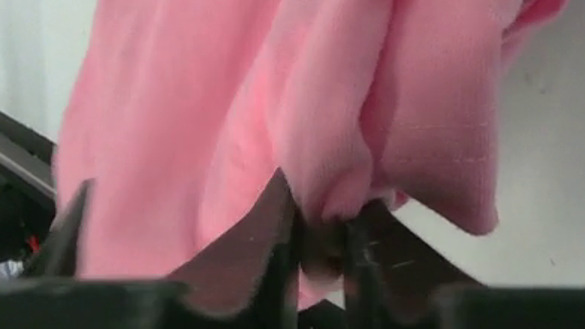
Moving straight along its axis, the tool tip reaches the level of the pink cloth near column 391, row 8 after 0.8 inches.
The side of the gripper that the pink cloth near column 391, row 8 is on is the right.
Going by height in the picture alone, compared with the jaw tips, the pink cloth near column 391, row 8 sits higher.
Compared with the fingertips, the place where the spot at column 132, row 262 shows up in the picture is lower.
